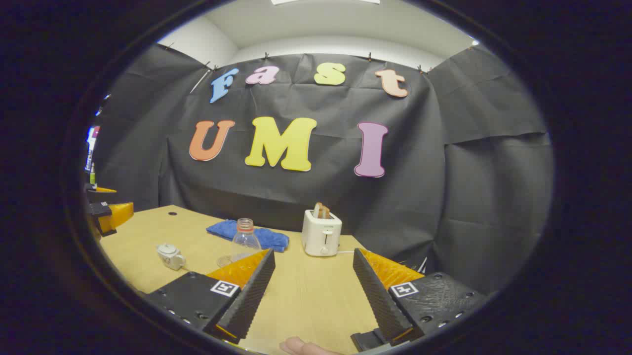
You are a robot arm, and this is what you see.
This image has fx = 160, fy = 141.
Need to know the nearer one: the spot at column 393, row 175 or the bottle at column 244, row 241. the bottle at column 244, row 241
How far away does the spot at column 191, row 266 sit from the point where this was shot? around 32.9 centimetres
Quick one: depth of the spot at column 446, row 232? around 57.6 centimetres
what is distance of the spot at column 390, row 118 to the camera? around 70.4 centimetres
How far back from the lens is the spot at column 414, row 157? around 69.2 centimetres
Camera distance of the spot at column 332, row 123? around 77.4 centimetres
